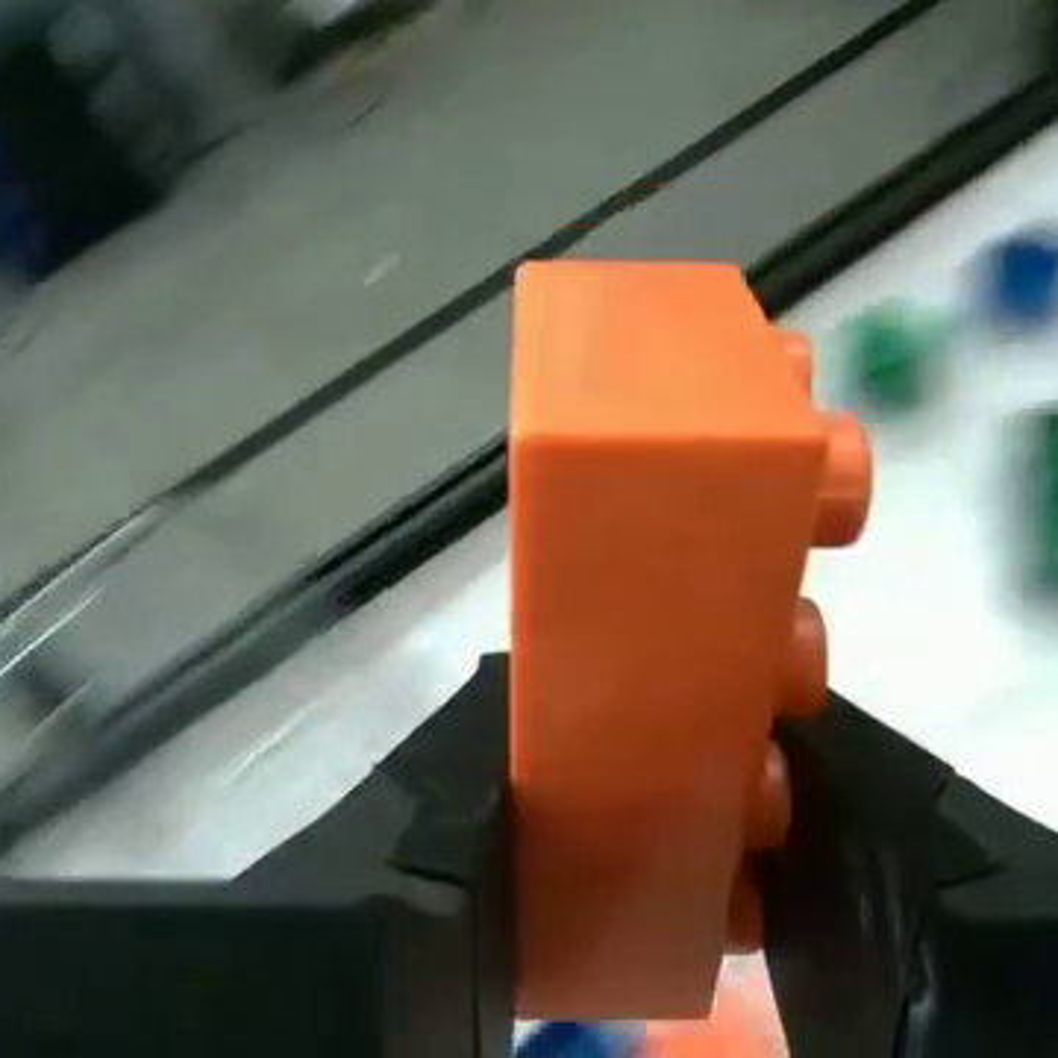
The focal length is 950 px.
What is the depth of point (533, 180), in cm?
224.5
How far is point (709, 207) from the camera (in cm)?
195.4
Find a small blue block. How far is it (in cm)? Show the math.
Pixel: (1030, 268)
Opposite edges: (1035, 230), (1035, 324)
Apparent size = 324 - 230 = 94 px
True size ≈ 3.9 cm
Distance from the camera = focal length * true size / apparent size = 950 * 3.9 / 94 = 39.4 cm
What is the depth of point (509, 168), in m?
2.303
